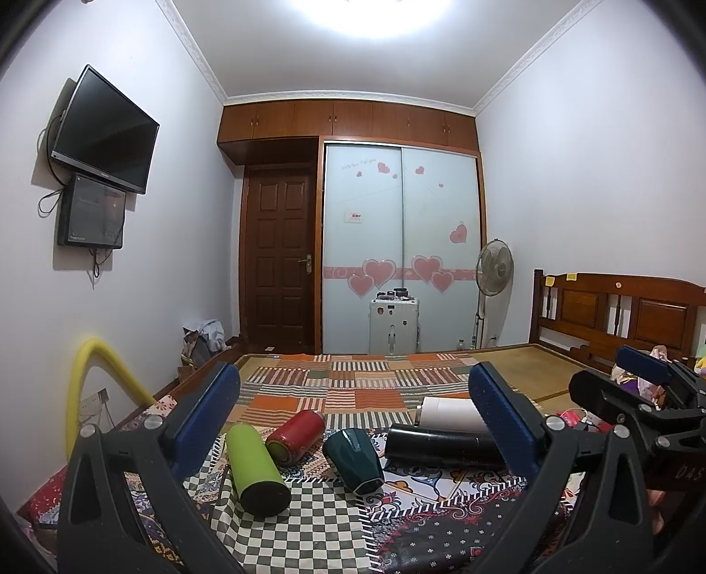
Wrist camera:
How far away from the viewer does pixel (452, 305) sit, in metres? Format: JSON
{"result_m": 2.387}

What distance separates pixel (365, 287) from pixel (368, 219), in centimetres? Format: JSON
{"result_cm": 58.0}

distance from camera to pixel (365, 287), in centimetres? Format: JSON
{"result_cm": 235.6}

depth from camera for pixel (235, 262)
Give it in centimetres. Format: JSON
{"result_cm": 284.2}

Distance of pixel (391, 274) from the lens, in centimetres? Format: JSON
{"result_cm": 235.8}

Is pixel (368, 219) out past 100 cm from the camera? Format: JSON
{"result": true}

